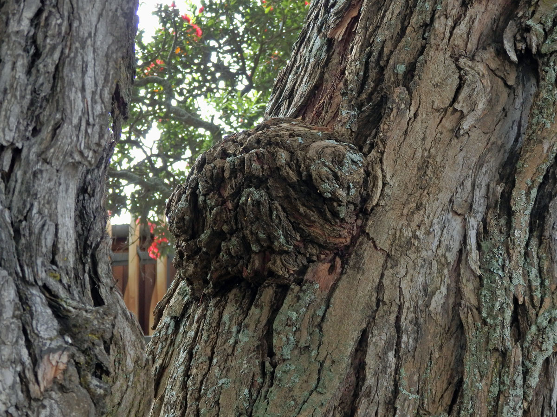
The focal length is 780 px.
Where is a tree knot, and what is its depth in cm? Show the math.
Position in the image: (267, 206)
Opposite edges: (175, 258), (362, 155)
Apparent size = √((362 - 175)² + (258 - 155)²) = 213 px
Physical size ≈ 32.0 cm
Depth = focal length · physical size / apparent size = 780 · 32.0 / 213 = 117.2 cm
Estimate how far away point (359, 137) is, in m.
1.227
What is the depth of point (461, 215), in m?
1.184
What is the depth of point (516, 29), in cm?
122.4
